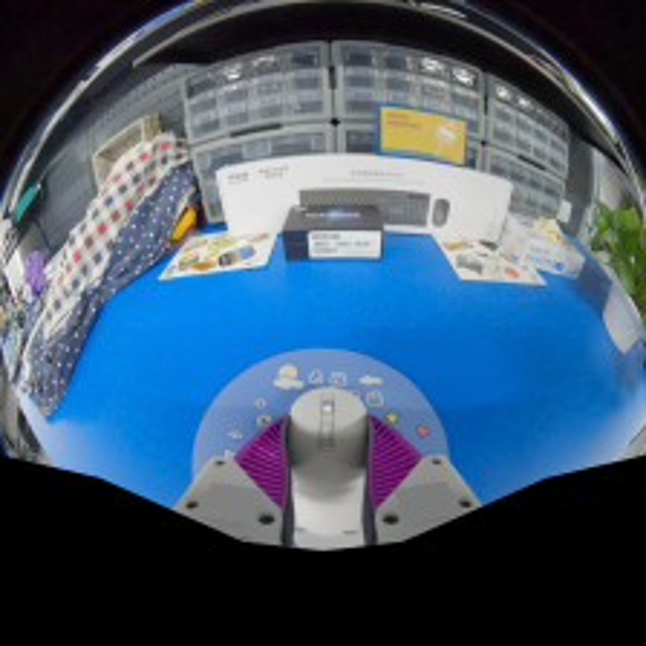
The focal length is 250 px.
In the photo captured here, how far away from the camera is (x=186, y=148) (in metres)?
0.40

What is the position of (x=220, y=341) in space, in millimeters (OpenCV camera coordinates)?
(-118, 22, 273)

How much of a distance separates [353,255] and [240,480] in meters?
0.33

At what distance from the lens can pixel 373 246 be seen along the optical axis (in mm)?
345

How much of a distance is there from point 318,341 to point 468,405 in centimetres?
16.8

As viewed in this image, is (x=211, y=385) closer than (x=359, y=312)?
Yes

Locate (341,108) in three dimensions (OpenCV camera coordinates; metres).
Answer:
(0.031, -0.362, 0.308)

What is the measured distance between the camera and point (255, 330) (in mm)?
283

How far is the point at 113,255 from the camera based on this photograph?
1.093 feet

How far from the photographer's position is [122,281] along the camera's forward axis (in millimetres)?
363

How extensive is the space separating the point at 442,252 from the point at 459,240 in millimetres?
71

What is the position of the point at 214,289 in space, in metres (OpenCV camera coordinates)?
(-0.157, -0.047, 0.339)

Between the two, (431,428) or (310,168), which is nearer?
(431,428)

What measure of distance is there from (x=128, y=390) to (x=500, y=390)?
1.373ft

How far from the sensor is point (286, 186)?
0.37 metres

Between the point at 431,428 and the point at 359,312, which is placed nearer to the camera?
the point at 431,428

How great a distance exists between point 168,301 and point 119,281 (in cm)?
16.7

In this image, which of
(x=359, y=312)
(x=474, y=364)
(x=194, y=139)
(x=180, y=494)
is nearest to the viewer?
(x=180, y=494)

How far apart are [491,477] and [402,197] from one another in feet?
1.34

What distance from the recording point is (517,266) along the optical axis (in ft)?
1.15

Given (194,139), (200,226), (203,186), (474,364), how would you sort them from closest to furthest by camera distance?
(474,364), (194,139), (203,186), (200,226)

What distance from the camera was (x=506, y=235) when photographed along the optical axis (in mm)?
370

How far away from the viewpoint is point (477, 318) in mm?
276
